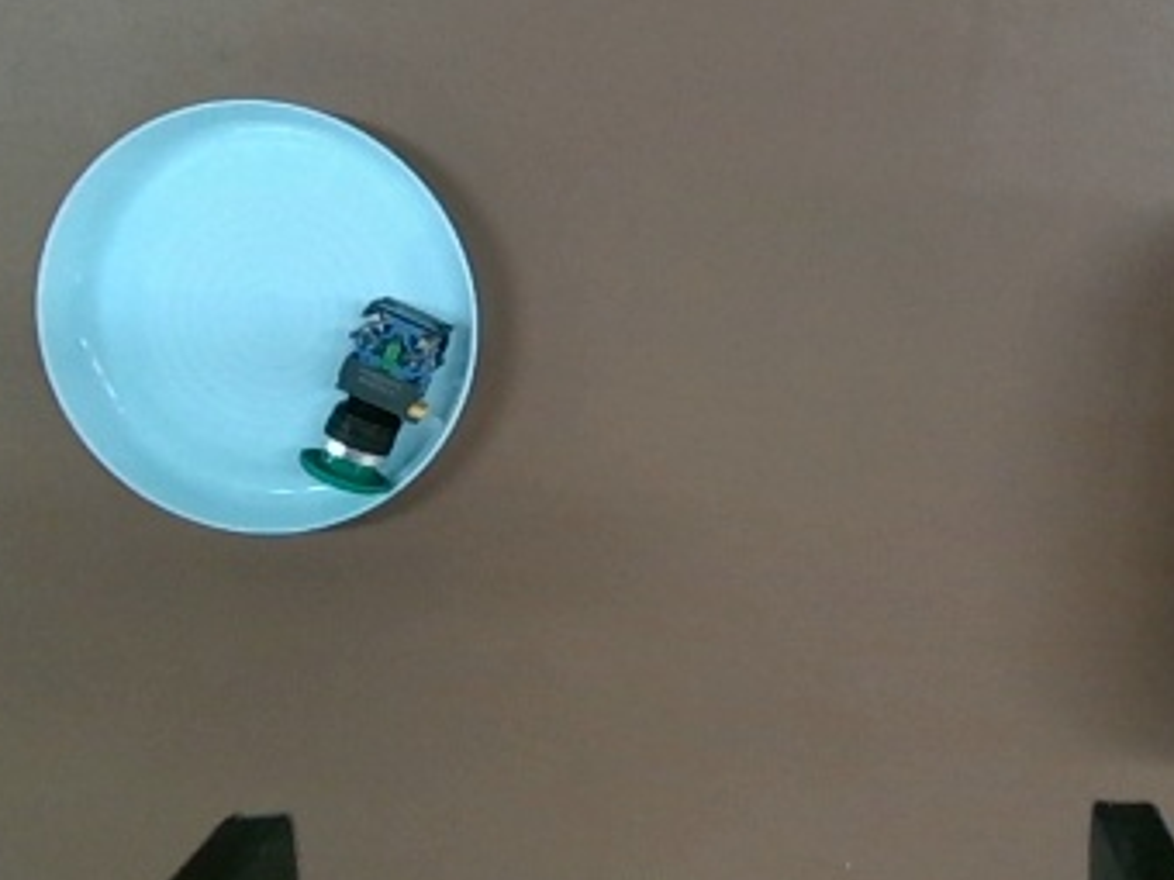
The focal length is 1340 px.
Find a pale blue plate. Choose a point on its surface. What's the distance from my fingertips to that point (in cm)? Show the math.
Where the fingertips would meet: at (703, 831), depth ≈ 16.4 cm
Pale blue plate: at (212, 260), depth ≈ 57.4 cm
Ahead = object depth − fingertip depth = 57.4 − 16.4 = 41.0 cm
Right of the fingertips ≈ -23.7 cm
Down from the fingertips ≈ -9.0 cm
Total distance = √(ahead² + right² + down²) = √(41.0² + (-23.7)² + (-9.0)²) = 48.2 cm
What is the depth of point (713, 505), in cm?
59.4
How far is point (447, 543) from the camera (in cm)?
59.5
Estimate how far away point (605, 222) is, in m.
0.576
